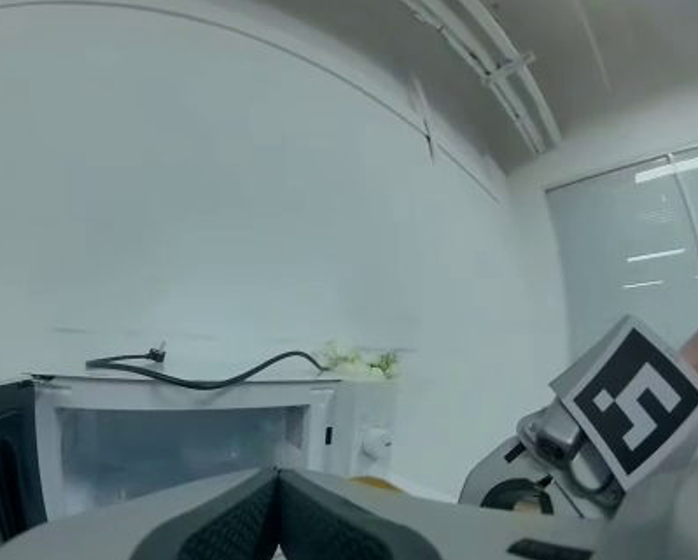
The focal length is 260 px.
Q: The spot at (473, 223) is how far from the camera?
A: 1587 millimetres
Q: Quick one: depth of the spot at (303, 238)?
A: 741 millimetres
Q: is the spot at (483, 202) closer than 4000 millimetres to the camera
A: yes
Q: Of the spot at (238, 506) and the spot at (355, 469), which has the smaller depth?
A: the spot at (238, 506)
